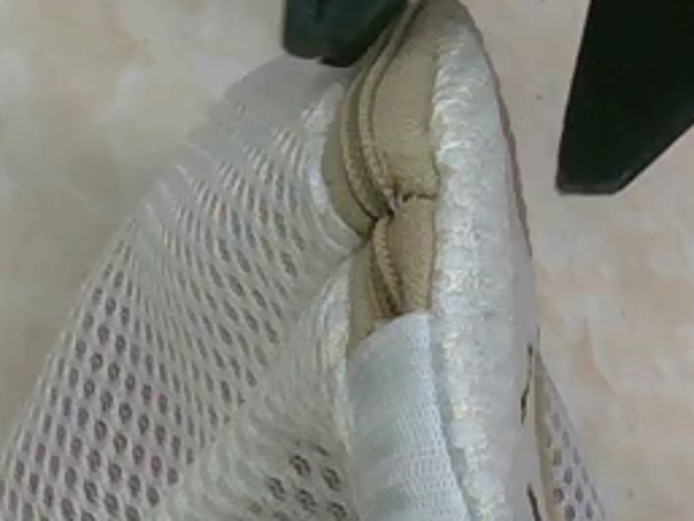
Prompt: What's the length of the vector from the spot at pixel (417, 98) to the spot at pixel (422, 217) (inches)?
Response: 0.6 in.

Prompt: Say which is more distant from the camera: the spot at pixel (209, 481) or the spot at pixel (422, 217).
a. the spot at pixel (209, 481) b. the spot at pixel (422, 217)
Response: a

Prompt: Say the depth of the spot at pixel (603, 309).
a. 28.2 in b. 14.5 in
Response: b

